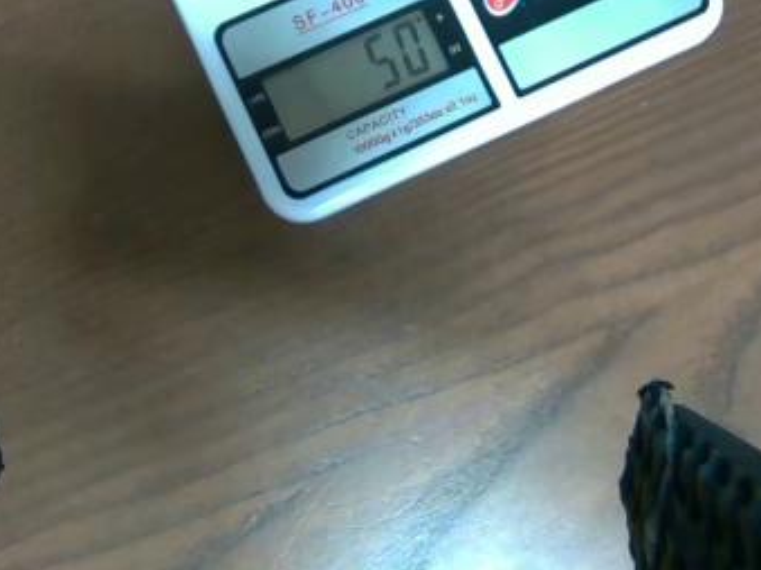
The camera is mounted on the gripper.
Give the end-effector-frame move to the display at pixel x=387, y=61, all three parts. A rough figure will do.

right: 0.02 m, up: 0.01 m, forward: 0.14 m

